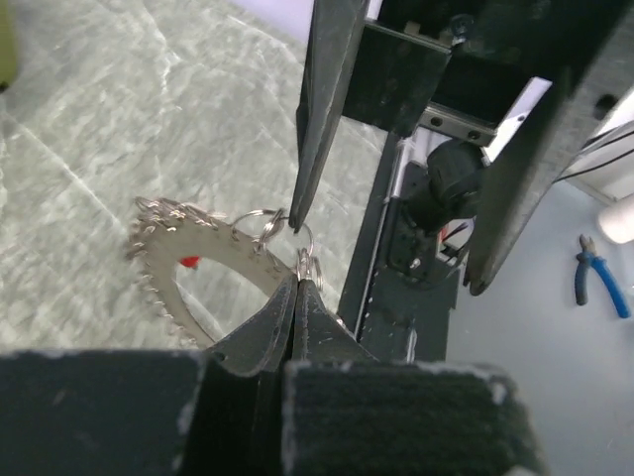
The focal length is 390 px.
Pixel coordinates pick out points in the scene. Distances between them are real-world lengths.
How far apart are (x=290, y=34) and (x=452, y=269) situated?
49.1cm

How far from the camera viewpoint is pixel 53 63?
0.449 meters

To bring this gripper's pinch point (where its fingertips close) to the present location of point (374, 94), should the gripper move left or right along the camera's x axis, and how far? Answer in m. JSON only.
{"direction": "right", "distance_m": 0.034}

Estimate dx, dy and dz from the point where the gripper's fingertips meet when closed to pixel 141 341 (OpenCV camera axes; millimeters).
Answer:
(-156, 76, 208)

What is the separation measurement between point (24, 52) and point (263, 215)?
0.330m

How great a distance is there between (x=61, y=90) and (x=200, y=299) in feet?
0.958

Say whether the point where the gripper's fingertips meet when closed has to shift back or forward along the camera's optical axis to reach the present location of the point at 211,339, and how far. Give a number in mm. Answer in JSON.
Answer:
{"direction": "forward", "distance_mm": 232}

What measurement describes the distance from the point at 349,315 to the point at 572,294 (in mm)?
416

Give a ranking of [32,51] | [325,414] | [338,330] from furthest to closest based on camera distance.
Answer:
[32,51], [338,330], [325,414]

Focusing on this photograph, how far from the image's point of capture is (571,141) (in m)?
0.135

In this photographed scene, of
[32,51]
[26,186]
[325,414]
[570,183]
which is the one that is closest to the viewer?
[325,414]

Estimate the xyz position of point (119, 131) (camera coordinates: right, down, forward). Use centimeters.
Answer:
(-22.6, -12.6, 44.4)

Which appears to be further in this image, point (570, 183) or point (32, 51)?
point (570, 183)

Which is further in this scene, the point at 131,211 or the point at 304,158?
the point at 131,211

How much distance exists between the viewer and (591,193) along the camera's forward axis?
0.794 meters

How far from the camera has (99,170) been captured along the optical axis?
0.414 metres

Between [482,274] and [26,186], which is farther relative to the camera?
[26,186]

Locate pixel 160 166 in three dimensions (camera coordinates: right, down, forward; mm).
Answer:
(-178, -85, 445)

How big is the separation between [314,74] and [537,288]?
0.592m

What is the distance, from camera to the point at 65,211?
15.03 inches

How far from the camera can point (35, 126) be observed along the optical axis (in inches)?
16.06

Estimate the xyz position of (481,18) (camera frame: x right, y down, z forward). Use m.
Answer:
(0.063, -0.085, 0.146)

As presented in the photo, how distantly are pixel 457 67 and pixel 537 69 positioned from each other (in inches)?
1.37

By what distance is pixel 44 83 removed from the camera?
0.433 metres

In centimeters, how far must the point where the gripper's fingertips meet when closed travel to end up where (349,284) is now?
33.2

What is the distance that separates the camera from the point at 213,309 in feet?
1.299

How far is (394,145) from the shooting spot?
62.8cm
